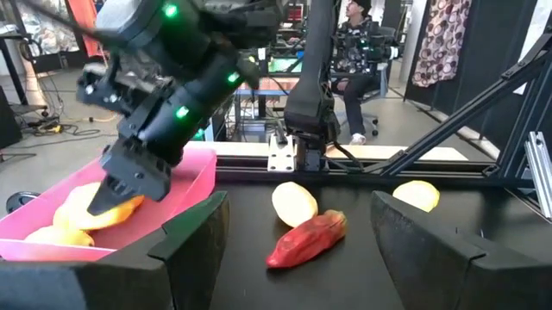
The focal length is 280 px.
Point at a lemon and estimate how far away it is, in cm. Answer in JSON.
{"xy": [295, 204], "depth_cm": 39.2}
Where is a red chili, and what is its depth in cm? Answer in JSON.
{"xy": [310, 238], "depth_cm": 34.2}
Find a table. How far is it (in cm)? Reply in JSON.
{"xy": [267, 241], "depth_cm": 37.7}
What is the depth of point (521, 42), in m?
2.301
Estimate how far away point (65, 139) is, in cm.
286.6
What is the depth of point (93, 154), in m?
2.561
